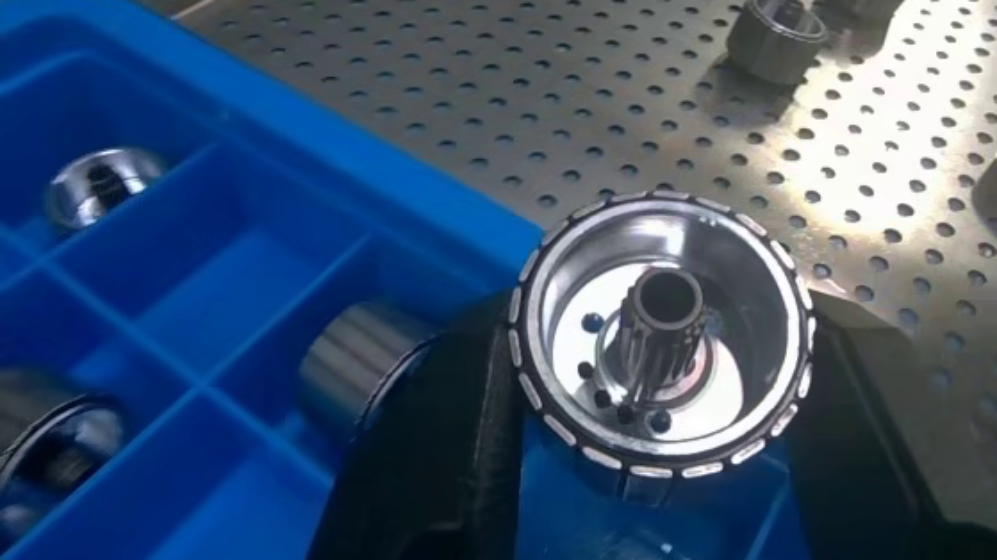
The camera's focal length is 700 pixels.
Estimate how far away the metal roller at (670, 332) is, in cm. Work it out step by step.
Actual size ≈ 3.8 cm
Endpoints: (526, 398), (795, 275)
Size in the image = √((795 - 526)² + (398 - 275)²) = 296 px
Depth = focal length × actual size / size in the image = 700 × 3.8 / 296 = 9.0 cm
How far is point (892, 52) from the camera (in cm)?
31.9
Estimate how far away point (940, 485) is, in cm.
6.3
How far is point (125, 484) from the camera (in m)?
0.139
